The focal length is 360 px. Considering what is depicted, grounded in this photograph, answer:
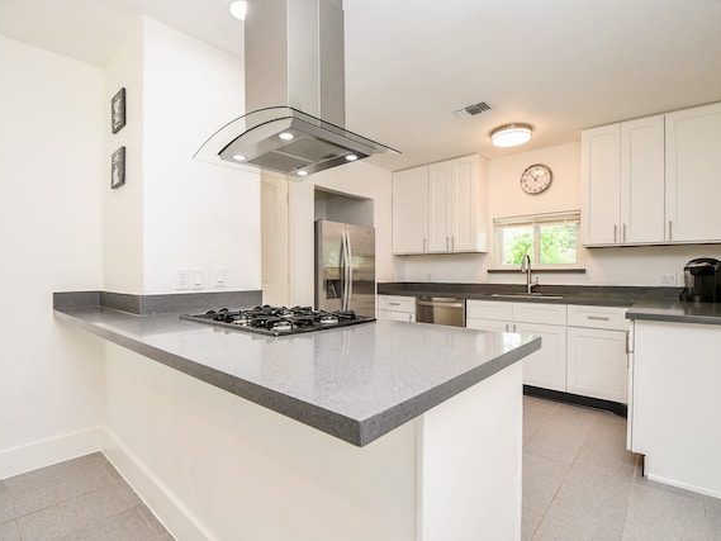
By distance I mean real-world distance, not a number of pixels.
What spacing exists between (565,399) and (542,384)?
0.70 ft

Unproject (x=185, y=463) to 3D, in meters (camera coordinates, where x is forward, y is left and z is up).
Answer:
(1.52, 0.71, -0.79)

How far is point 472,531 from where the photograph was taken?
985 mm

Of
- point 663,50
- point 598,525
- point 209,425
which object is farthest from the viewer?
point 663,50

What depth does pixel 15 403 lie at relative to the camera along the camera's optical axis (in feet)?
6.96

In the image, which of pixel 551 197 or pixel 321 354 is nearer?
pixel 321 354

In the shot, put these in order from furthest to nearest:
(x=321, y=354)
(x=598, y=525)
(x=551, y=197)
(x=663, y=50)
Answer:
(x=551, y=197) → (x=663, y=50) → (x=598, y=525) → (x=321, y=354)

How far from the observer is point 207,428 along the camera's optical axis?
137 cm

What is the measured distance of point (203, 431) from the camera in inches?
54.6

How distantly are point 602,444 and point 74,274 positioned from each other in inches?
139

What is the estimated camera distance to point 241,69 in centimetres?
230

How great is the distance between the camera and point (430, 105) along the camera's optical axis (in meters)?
2.81

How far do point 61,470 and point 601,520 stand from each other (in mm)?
2841

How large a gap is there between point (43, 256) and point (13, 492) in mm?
1247

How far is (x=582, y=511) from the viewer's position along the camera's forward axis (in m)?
1.69

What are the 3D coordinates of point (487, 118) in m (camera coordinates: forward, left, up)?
(3.01, -1.06, 1.27)

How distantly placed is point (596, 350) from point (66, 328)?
3.77 metres

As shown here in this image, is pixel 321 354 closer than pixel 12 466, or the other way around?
pixel 321 354

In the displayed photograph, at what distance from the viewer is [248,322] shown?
1481mm

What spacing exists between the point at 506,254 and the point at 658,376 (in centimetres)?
222

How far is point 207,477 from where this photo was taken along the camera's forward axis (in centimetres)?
140

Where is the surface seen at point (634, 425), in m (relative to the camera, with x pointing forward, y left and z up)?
(2.01, -1.54, -0.87)

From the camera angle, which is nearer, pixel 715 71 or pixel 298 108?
pixel 298 108
